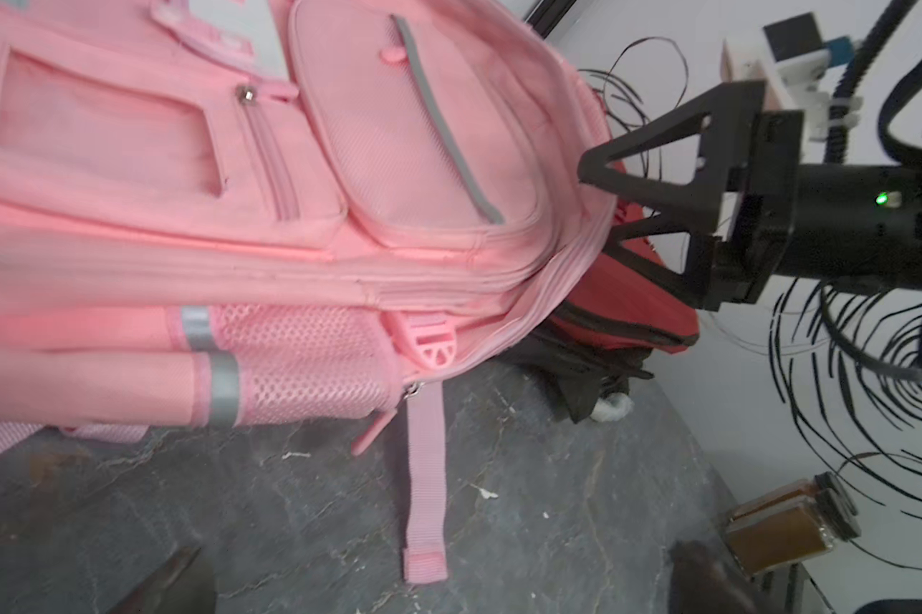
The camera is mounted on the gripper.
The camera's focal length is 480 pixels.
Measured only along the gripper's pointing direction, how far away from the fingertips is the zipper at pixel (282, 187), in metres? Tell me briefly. Roughly 0.159 m ahead of the tips.
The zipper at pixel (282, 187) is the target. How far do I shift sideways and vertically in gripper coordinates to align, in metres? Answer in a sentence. It's 0.073 m left and 0.027 m up in the gripper's frame.
